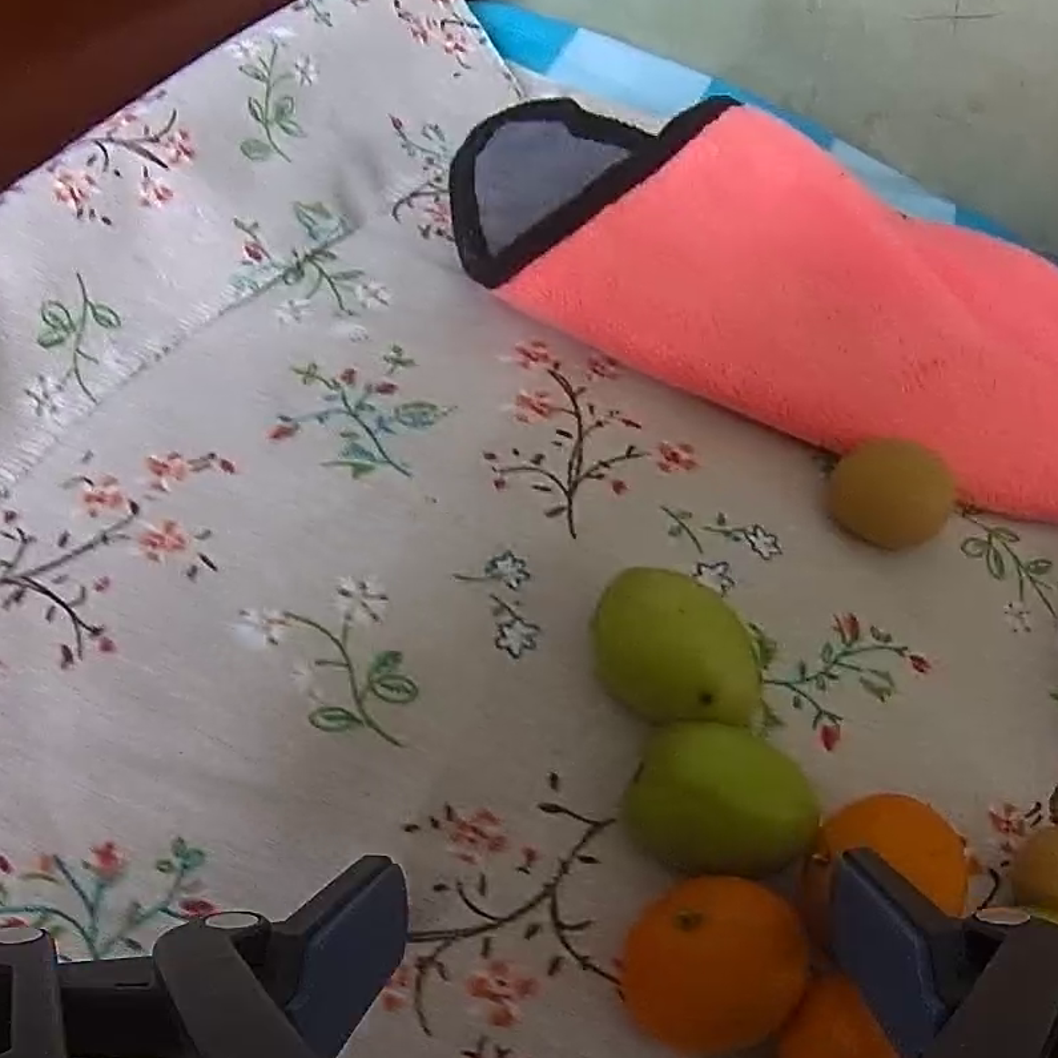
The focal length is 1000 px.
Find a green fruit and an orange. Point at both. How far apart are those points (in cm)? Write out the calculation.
Green fruit: at (717, 797), depth ≈ 17.3 cm
Orange: at (717, 960), depth ≈ 15.7 cm
Difference in the image plane ≈ 2.5 cm
Depth difference = 17.3 - 15.7 = 1.6 cm
Total distance = sqrt(difference in the image plane^2 + depth difference^2) = sqrt(2.5^2 + 1.6^2) = 3.0 cm
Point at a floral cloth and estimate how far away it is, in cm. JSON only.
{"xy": [171, 563], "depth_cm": 19.3}
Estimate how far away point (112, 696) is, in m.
0.18
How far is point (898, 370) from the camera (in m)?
0.25
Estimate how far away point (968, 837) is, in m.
0.21
